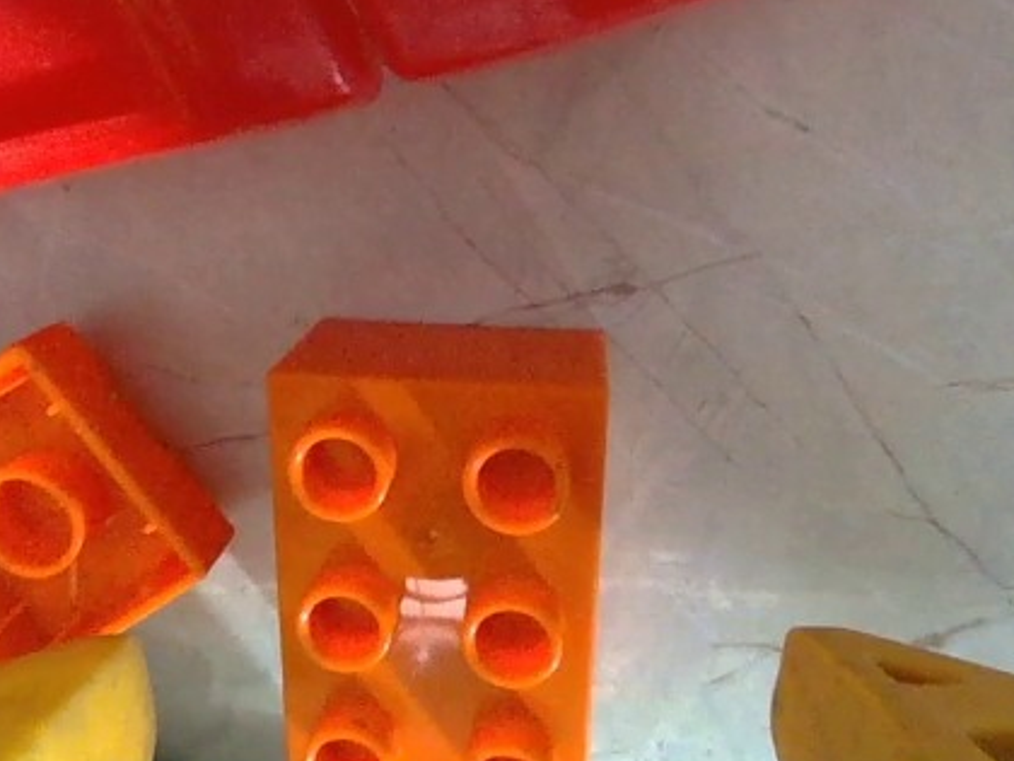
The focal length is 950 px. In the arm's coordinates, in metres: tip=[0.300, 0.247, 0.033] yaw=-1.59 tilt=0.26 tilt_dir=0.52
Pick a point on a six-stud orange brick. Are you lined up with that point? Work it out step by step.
Six-stud orange brick: pixel (438, 568)
Spot straight below the gripper: (460, 682)
Error right in the image ≈ -0.001 m
Error up in the image ≈ 0.012 m
Image right, in the arm's axes = (cos(yaw), sin(yaw)) = (cos(-1.59), sin(-1.59)) = (-0.019, -1.000)
Image up, in the arm's axes = (-sin(yaw), cos(yaw)) = (1.000, -0.019)
Move = error right × image right + error up × image up = -0.001 × (-0.019, -1.000) + 0.012 × (1.000, -0.019) = (0.012, 0.001) m
Goal = tip + move = (0.300, 0.247) + (0.012, 0.001) = (0.312, 0.248) m
Distance to move = √(0.012² + 0.001²) = 0.012 m
Lined up (within 0.02 m)? 0.012 < 0.02, so yes
